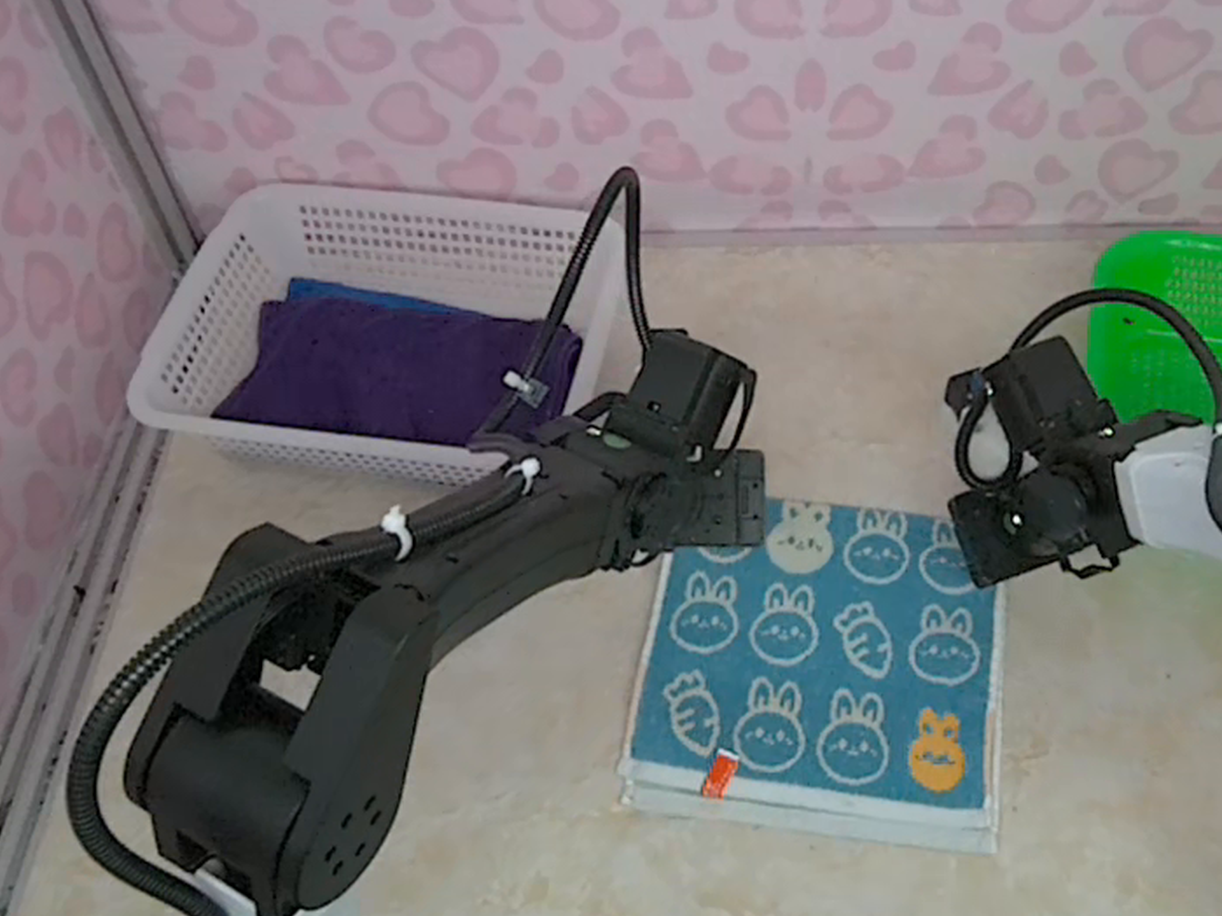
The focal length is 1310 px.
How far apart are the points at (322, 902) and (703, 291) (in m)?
0.754
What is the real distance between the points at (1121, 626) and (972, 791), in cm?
18.1
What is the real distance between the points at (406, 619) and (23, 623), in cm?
67.7
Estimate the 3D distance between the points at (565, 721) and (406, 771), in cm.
40.9
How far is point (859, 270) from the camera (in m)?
1.216
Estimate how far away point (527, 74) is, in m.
1.127
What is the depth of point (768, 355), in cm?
115.0
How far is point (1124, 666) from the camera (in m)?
0.960
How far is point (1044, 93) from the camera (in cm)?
115.0
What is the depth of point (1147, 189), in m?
1.234
